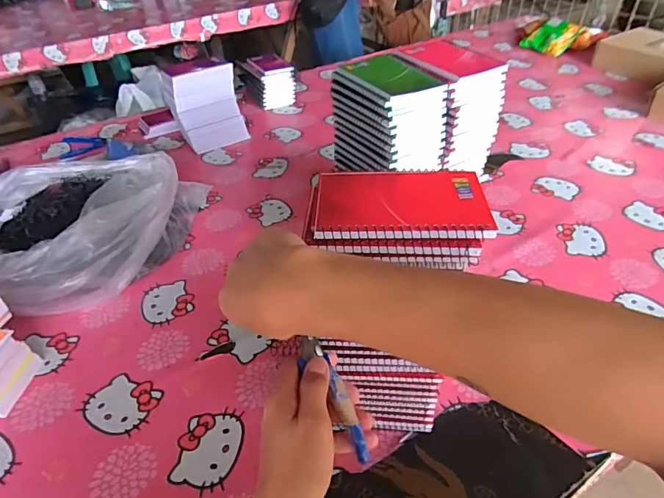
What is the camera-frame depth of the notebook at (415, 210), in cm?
35.1
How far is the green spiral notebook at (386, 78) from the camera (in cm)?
55.0
